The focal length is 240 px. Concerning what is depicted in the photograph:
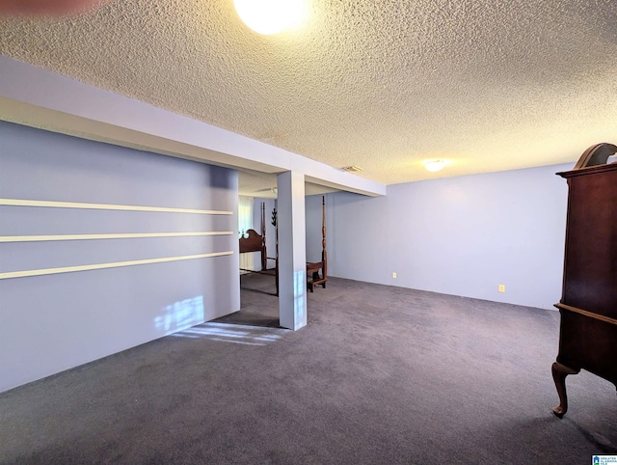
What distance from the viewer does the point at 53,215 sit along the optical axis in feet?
7.14

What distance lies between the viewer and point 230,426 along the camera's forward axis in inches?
62.4

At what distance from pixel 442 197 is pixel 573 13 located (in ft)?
12.6

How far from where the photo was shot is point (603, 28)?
1.07m

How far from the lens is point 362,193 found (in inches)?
197

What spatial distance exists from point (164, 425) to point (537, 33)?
120 inches

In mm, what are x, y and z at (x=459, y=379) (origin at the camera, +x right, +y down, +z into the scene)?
(1303, 1269, 2049)

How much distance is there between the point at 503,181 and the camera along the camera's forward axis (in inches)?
154

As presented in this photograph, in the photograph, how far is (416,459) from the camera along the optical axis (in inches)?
53.1

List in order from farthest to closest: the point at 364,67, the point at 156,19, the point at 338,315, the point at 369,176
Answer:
the point at 369,176 > the point at 338,315 > the point at 364,67 > the point at 156,19

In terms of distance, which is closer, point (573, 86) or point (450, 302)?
point (573, 86)

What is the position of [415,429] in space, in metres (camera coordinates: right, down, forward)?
(0.69, 1.29, 1.55)

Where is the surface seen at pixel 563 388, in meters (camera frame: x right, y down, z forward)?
(1.75, 1.07, 1.63)

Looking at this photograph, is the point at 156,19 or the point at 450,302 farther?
the point at 450,302

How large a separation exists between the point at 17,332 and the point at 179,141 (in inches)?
83.4

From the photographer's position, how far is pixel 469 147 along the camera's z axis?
9.04 feet

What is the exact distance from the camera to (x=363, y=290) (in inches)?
192

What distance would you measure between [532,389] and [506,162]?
289 centimetres

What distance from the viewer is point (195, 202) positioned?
3.23m

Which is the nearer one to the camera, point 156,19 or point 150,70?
point 156,19

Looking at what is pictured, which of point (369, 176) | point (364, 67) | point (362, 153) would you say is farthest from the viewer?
point (369, 176)

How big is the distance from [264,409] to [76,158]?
2.83 m

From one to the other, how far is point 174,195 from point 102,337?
171 cm
